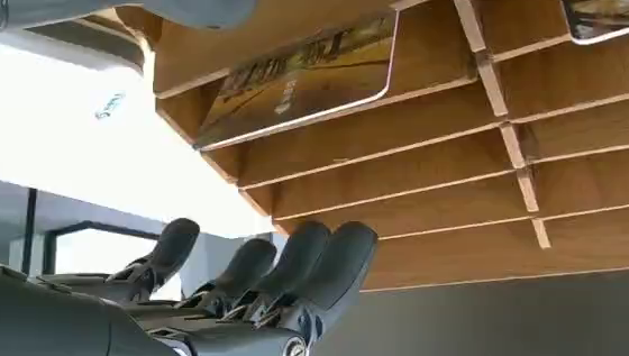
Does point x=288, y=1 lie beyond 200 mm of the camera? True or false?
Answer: False.
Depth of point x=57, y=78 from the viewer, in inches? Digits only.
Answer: 9.4
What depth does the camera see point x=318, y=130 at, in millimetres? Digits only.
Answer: 186
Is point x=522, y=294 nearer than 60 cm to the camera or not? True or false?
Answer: True.
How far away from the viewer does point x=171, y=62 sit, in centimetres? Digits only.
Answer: 16.1
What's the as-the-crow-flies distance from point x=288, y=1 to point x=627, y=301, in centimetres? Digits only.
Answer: 25.8
